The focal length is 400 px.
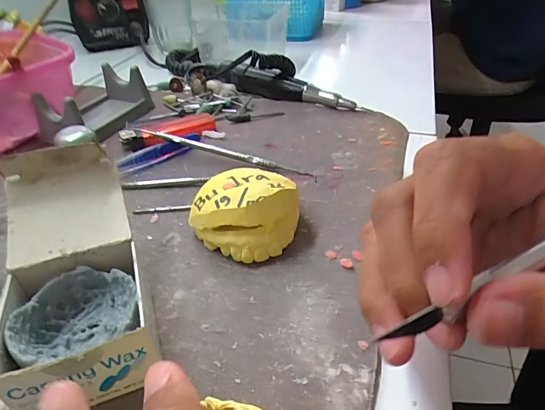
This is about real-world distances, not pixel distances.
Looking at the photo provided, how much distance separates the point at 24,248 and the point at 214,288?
0.293 ft

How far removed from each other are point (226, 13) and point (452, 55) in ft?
2.891

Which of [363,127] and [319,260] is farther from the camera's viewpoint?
[363,127]

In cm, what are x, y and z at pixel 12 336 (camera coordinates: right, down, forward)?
(-10.0, 5.0, 15.3)

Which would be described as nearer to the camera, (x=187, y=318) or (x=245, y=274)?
(x=187, y=318)

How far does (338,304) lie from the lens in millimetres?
195

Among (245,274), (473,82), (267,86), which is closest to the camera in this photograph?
(245,274)

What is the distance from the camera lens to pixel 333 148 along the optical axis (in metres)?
0.316

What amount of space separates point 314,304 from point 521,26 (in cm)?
131.1

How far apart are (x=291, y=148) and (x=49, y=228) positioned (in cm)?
18.9

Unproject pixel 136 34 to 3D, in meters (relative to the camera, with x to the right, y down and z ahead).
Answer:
(-0.190, -0.238, 0.556)

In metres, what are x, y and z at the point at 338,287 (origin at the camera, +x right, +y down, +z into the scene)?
(0.033, 0.042, 0.203)

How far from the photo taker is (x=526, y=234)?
5.70 inches

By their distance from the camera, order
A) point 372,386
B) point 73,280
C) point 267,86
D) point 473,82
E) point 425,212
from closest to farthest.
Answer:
point 425,212
point 372,386
point 73,280
point 267,86
point 473,82

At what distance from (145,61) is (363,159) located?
0.349 metres

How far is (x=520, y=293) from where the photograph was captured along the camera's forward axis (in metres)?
0.111

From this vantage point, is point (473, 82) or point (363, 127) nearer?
point (363, 127)

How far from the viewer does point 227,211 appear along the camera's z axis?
0.209m

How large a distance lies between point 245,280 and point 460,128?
5.033 feet

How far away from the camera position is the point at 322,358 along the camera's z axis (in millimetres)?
173

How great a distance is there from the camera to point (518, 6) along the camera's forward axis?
111.7 cm

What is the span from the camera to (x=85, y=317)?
0.592ft

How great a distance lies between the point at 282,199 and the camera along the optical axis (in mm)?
216
